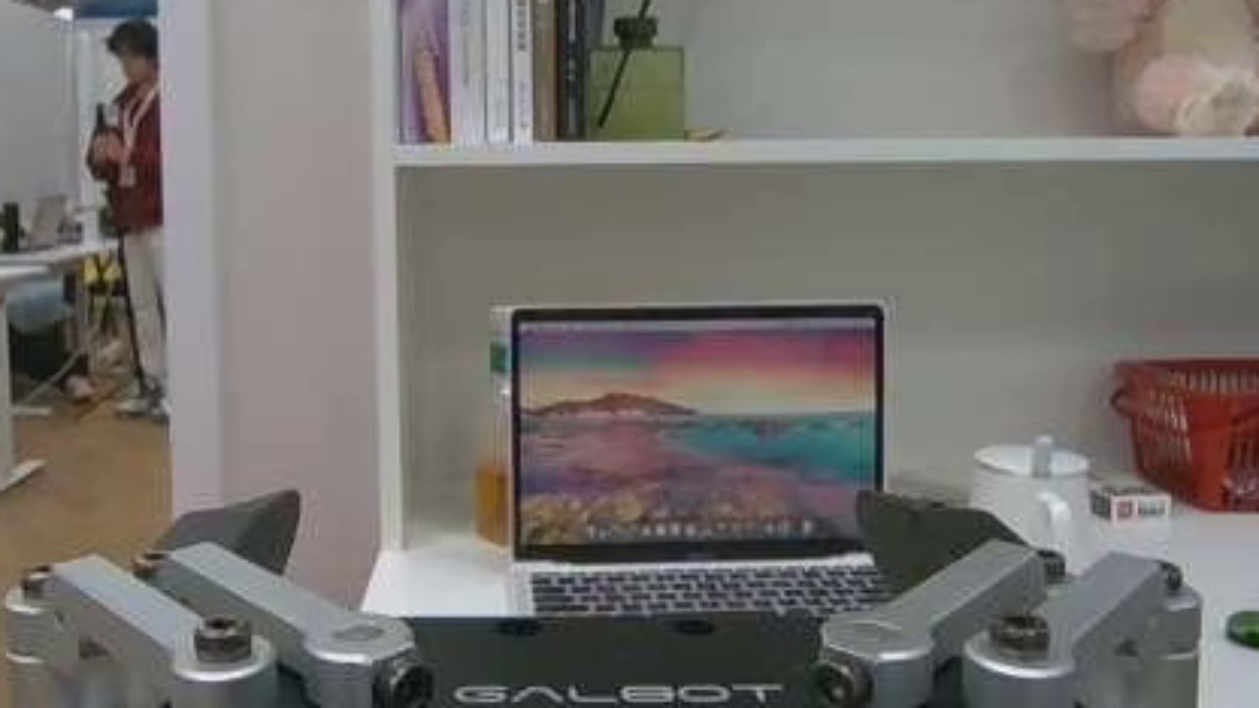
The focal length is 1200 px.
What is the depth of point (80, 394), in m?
5.384
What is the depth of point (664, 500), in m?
0.955
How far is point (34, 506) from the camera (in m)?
3.699
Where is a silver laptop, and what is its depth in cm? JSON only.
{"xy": [700, 443], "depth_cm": 95.4}
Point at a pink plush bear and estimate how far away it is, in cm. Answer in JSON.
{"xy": [1190, 13], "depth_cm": 111.6}
